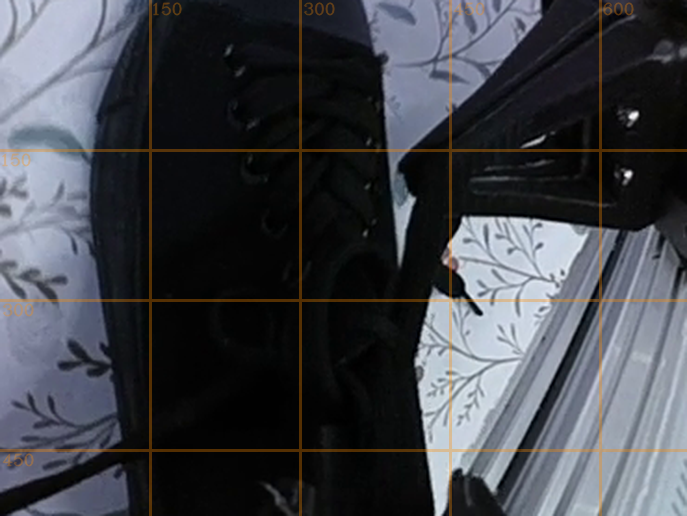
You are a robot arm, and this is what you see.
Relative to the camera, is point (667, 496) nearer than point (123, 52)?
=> no
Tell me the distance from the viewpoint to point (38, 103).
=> 165mm
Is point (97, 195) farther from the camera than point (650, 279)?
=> no
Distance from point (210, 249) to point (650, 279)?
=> 315mm
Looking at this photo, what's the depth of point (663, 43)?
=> 146mm
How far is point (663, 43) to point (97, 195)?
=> 160mm
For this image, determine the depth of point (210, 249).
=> 149mm
